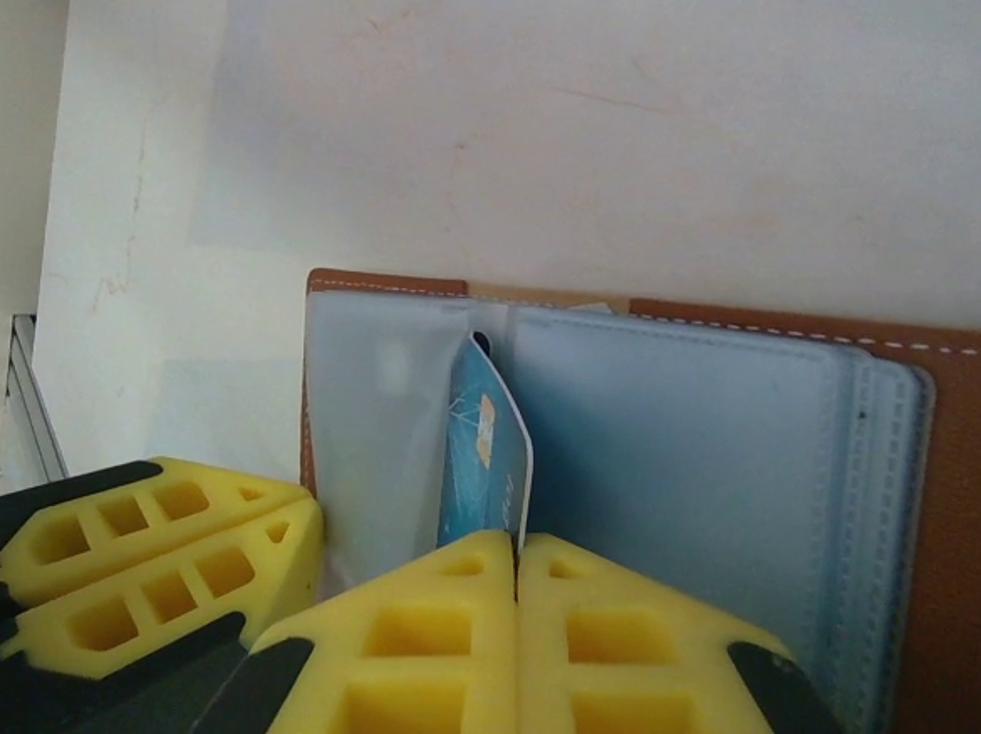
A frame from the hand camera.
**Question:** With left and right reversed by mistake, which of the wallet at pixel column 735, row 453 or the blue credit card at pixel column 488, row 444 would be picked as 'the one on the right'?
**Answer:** the blue credit card

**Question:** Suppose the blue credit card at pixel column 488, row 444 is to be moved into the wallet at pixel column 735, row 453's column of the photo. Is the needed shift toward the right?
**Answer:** yes

